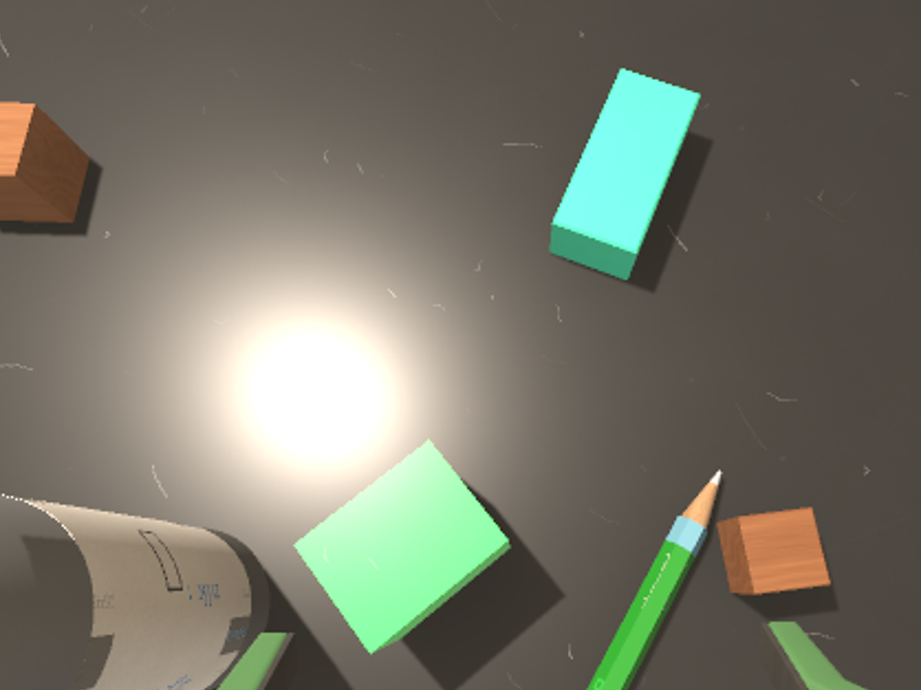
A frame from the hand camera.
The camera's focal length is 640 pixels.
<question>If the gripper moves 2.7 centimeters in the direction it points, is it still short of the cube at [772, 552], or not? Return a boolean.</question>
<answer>true</answer>
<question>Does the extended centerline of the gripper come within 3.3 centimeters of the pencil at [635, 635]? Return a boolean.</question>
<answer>false</answer>
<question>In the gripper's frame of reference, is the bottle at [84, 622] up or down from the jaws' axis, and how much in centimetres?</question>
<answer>2.2 centimeters up</answer>
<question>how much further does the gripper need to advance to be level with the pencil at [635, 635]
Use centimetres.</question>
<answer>4.2 centimeters</answer>
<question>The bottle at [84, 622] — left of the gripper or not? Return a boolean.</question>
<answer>true</answer>
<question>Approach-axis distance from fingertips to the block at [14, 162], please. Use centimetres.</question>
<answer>10.6 centimeters</answer>
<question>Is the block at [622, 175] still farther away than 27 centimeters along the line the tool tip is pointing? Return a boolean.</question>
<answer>false</answer>
